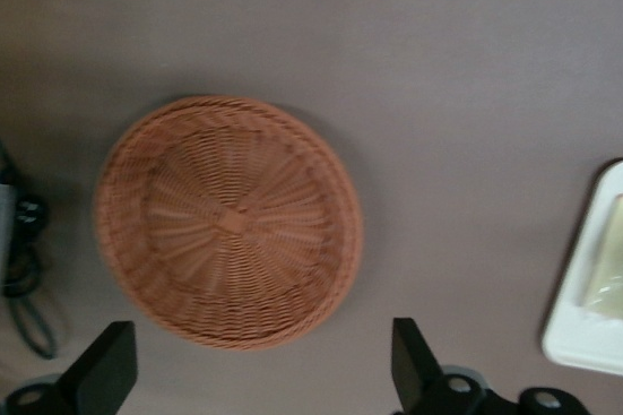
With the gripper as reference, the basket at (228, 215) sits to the left.
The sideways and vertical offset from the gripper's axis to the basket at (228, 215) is 10 cm to the left and 5 cm down.
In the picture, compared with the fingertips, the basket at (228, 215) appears higher.
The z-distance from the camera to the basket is 51 cm.
